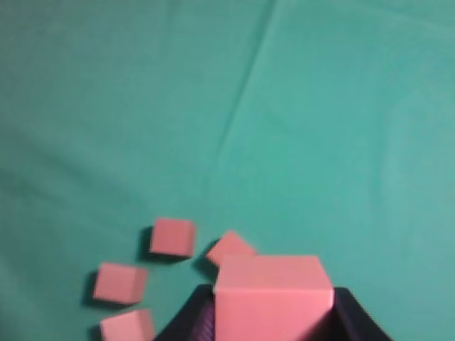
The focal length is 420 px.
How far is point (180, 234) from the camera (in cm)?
36.5
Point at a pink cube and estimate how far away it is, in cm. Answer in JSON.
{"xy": [274, 299], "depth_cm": 10.6}
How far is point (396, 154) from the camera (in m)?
0.407
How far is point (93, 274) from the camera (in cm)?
38.8
